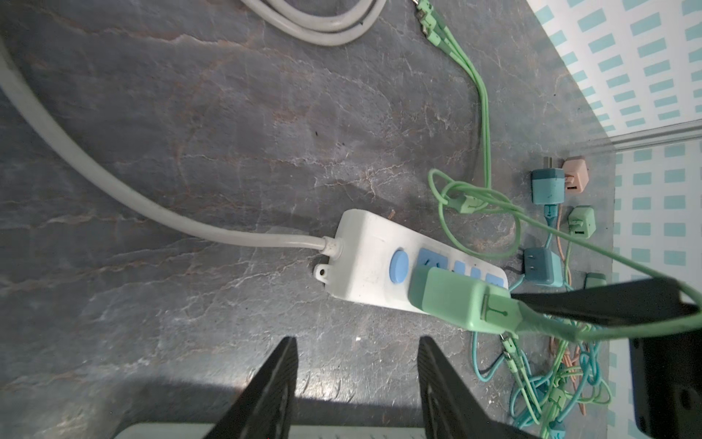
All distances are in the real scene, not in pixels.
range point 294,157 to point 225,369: 0.116 meters
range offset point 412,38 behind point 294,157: 0.061 meters
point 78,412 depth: 0.101 meters
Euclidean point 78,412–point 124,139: 0.108 meters
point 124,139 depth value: 0.110 meters
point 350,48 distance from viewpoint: 0.177 meters
